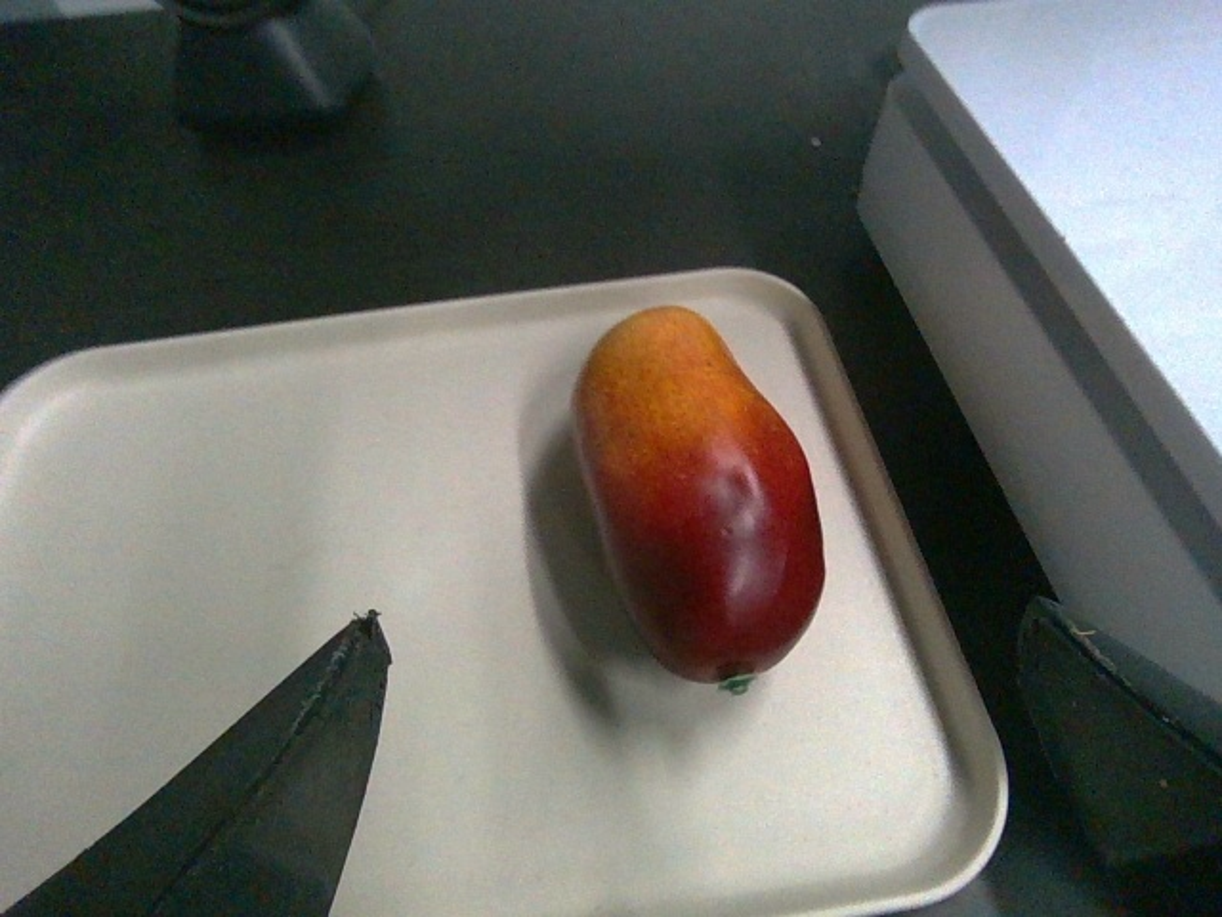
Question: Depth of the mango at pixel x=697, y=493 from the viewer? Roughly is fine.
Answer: Approx. 0.19 m

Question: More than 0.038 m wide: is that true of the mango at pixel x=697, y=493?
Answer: Yep

